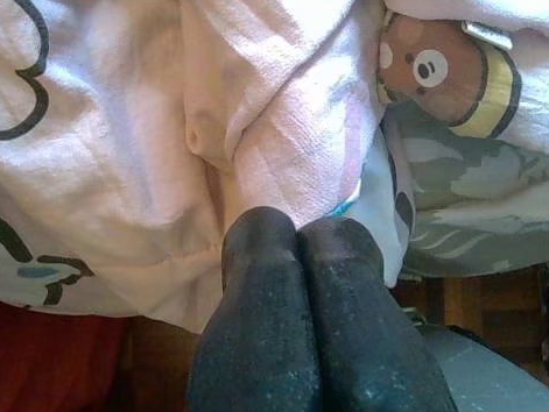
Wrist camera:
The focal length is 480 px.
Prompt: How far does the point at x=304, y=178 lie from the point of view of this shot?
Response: approx. 14.9 centimetres

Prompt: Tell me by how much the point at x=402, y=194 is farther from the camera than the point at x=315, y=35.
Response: approx. 6.8 centimetres

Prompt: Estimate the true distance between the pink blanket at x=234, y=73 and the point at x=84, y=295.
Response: approx. 24.5 centimetres

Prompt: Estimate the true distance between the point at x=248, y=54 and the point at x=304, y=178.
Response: approx. 4.2 centimetres

